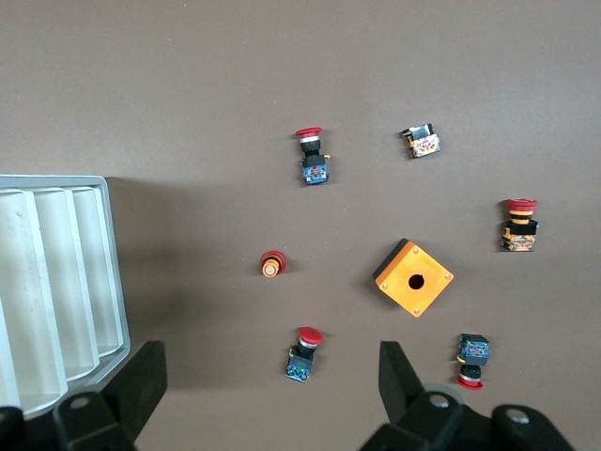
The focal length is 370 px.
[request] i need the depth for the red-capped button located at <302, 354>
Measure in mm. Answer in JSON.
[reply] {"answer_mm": 555}
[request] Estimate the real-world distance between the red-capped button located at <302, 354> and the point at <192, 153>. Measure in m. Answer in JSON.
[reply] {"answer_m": 0.346}
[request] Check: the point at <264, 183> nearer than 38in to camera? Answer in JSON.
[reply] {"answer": true}
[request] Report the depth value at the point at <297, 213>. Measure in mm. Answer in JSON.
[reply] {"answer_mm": 550}
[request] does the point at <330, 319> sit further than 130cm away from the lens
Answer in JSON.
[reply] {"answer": false}
